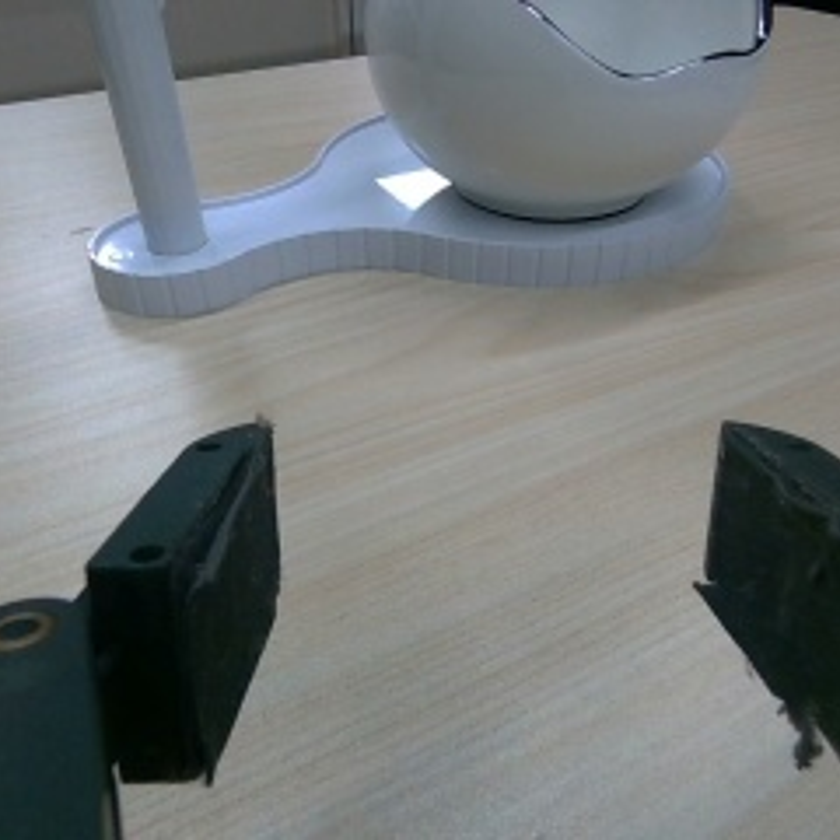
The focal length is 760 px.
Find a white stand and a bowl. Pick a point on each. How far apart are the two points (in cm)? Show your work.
White stand: pixel (369, 215), depth ≈ 26.4 cm
Bowl: pixel (561, 99), depth ≈ 21.3 cm
Difference in the image plane ≈ 6.1 cm
Depth difference = 26.4 − 21.3 = 5.1 cm
Total distance = √(difference in the image plane² + depth difference²) = √(6.1² + 5.1²) = 8.0 cm
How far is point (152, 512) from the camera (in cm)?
7.5
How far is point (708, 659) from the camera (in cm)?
13.8
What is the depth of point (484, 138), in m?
0.231
